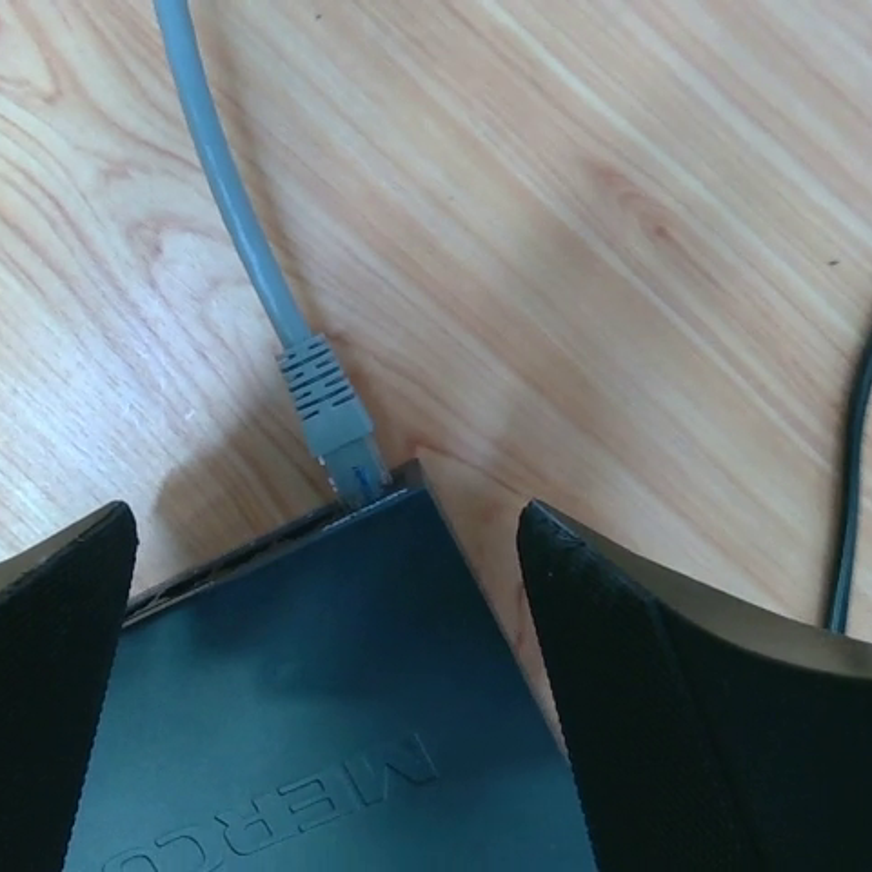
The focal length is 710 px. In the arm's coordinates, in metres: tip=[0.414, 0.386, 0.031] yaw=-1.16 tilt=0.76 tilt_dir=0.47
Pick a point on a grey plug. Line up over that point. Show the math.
Grey plug: pixel (331, 424)
Where the gripper would land: (326, 528)
Gap right in the picture ≈ 0.002 m
Gap up in the picture ≈ 0.023 m
Picture right, in the arm's axes = (cos(yaw), sin(yaw)) = (cos(-1.16), sin(-1.16)) = (0.399, -0.917)
Picture up, in the arm's axes = (-sin(yaw), cos(yaw)) = (0.917, 0.399)
Move = gap right × picture right + gap up × picture up = 0.002 × (0.399, -0.917) + 0.023 × (0.917, 0.399) = (0.022, 0.007) m
New position = tip + move = (0.414, 0.386) + (0.022, 0.007) = (0.436, 0.393) m
Length of the move = √(0.022² + 0.007²) = 0.023 m
Lined up already (within 0.02 m)? 0.023 ≥ 0.02, so no
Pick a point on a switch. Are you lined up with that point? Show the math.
Switch: pixel (306, 711)
Where the gripper would land: (326, 528)
Gap right in the picture ≈ -0.003 m
Gap up in the picture ≈ -0.034 m
Picture right, in the arm's axes = (cos(yaw), sin(yaw)) = (cos(-1.16), sin(-1.16)) = (0.399, -0.917)
Picture up, in the arm's axes = (-sin(yaw), cos(yaw)) = (0.917, 0.399)
Move = gap right × picture right + gap up × picture up = -0.003 × (0.399, -0.917) + (-0.034) × (0.917, 0.399) = (-0.032, -0.011) m
New position = tip + move = (0.414, 0.386) + (-0.032, -0.011) = (0.382, 0.375) m
Length of the move = √((-0.032)² + (-0.011)²) = 0.034 m
Lined up (within 0.02 m)? 0.034 ≥ 0.02, so no
